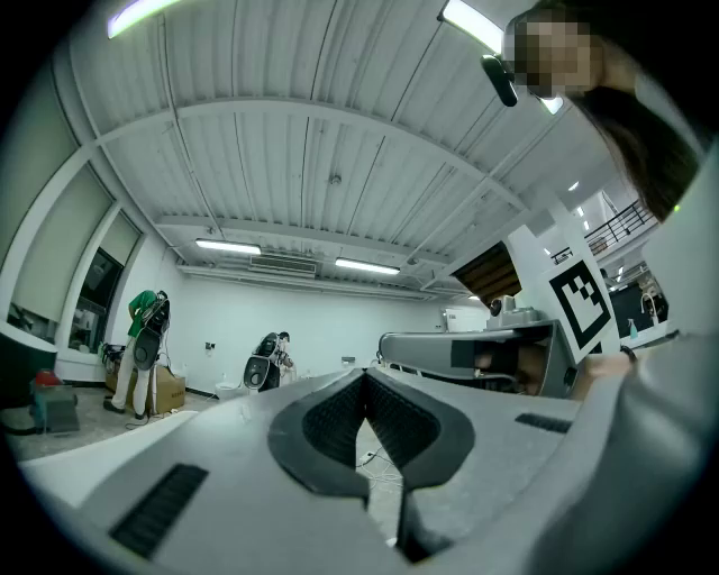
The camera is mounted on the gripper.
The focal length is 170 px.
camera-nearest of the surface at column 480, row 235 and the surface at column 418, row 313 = The surface at column 480, row 235
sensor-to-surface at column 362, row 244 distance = 2.80 m
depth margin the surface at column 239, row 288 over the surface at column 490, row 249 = 0.62 m
